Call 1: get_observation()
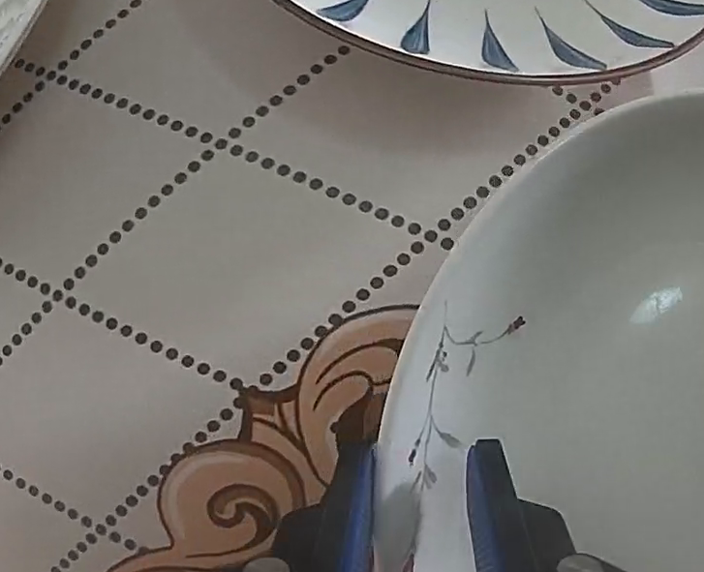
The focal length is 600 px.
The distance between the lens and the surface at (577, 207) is 12.7 cm.
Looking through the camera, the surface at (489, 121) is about 16.0 cm away.
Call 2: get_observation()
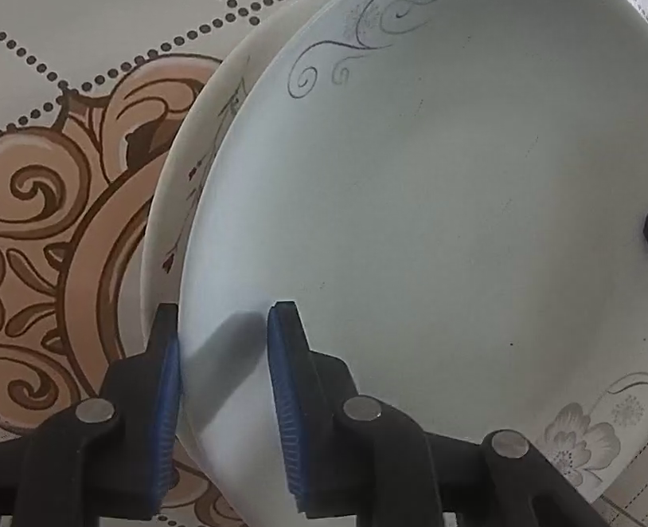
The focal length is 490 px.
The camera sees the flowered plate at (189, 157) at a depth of 11.4 cm.
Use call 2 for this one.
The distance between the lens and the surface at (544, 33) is 13.7 cm.
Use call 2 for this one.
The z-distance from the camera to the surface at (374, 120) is 13.0 cm.
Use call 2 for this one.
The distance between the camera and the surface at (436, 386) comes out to 16.7 cm.
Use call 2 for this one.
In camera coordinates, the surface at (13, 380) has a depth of 14.5 cm.
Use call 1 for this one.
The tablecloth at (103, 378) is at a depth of 15.3 cm.
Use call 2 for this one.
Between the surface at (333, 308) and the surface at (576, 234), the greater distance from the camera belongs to the surface at (576, 234).
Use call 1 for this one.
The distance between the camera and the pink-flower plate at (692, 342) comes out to 14.0 cm.
